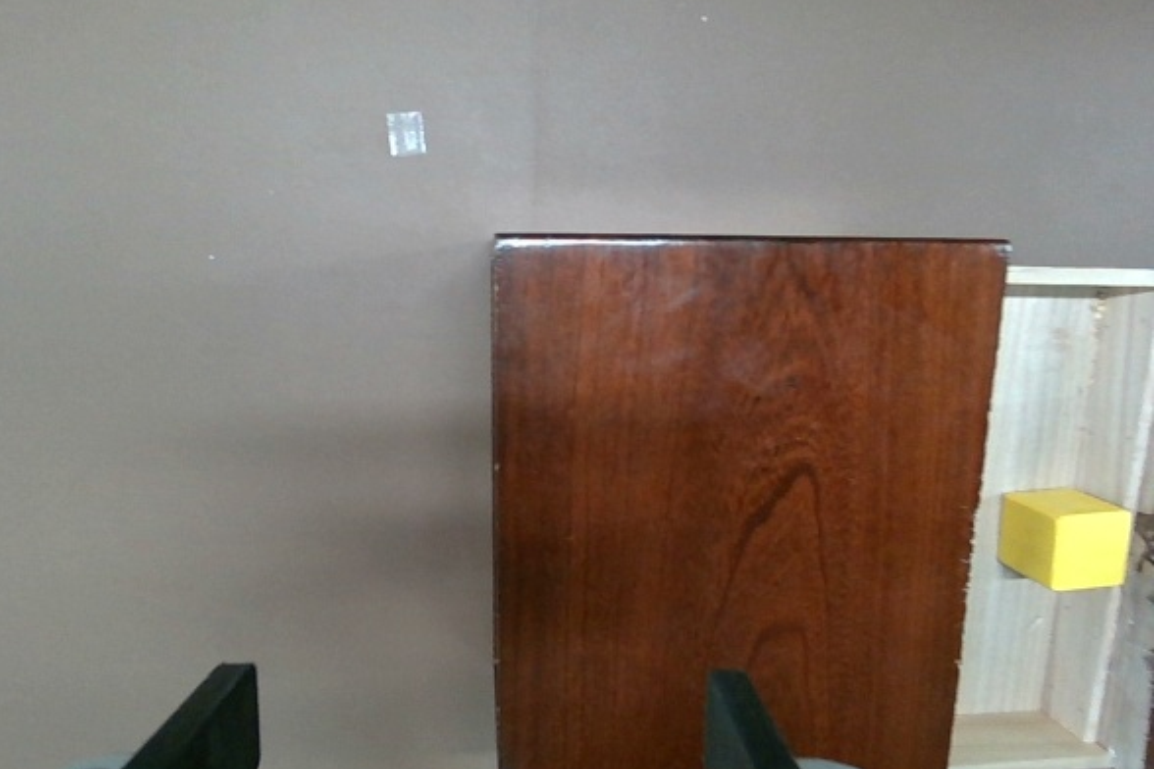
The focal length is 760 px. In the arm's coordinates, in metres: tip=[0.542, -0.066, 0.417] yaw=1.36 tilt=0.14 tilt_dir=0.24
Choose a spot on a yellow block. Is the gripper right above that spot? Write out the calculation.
Yellow block: at (1064, 538)
Spot straight below the gripper: (484, 365)
Offset right in the picture: about 0.350 m
Offset up in the picture: about -0.092 m
Picture right, in the arm's axes = (cos(yaw), sin(yaw)) = (cos(1.36), sin(1.36)) = (0.209, 0.978)
Picture up, in the arm's axes = (-sin(yaw), cos(yaw)) = (-0.978, 0.209)
Move = offset right * picture right + offset up * picture up = 0.350 * (0.209, 0.978) + (-0.092) * (-0.978, 0.209) = (0.163, 0.323) m
New position = tip + move = (0.542, -0.066) + (0.163, 0.323) = (0.705, 0.257) m
Length of the move = sqrt(0.163^2 + 0.323^2) = 0.362 m
Lined up (within 0.02 m)? 0.362 >= 0.02, so no
